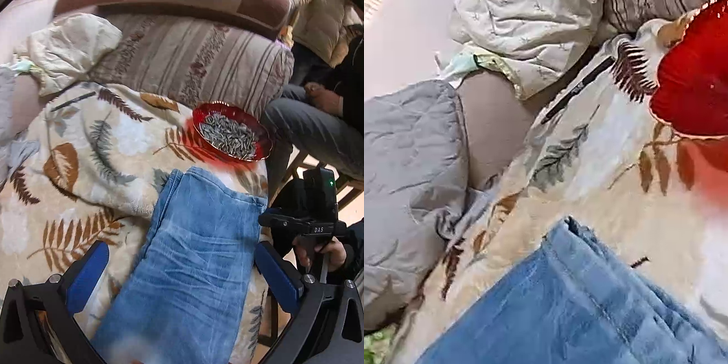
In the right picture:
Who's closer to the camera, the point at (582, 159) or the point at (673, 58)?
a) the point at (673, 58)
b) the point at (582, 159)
a
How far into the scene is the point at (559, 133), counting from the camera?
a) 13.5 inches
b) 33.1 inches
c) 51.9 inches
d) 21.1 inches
d
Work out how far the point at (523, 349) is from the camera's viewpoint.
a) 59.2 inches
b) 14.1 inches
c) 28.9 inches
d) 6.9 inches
d
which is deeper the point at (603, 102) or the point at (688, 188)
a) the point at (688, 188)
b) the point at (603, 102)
b
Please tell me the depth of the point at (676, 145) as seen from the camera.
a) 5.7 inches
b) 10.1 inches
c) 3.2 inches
b
